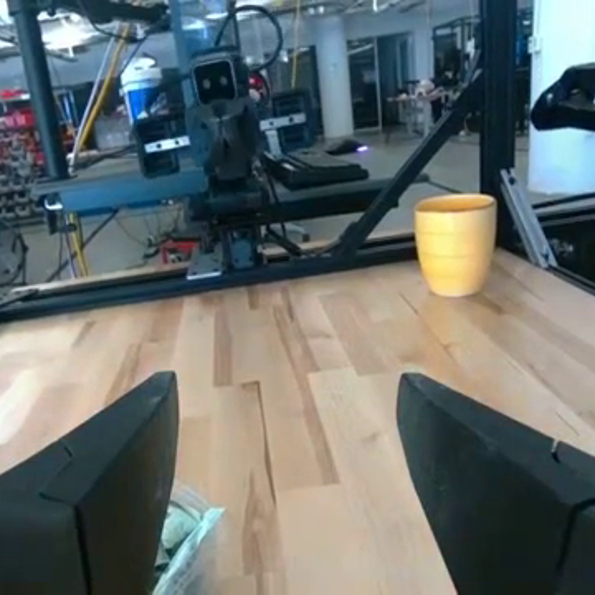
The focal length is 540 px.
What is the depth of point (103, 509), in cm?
6.4
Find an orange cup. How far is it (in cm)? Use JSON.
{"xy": [455, 225], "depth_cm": 59.4}
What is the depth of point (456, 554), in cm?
8.3
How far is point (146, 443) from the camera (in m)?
0.080
